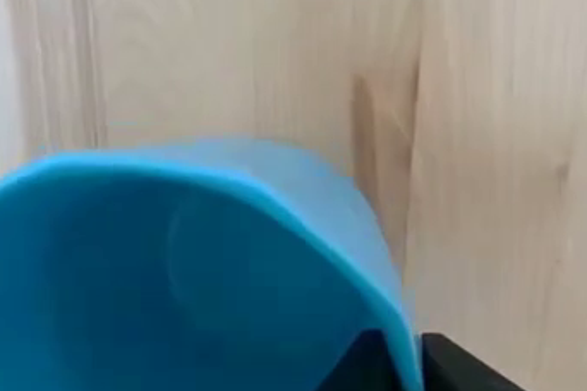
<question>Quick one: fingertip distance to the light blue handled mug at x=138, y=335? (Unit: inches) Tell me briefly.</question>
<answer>Straight-line range from the fingertips to the light blue handled mug at x=138, y=335: 2.9 inches.</answer>
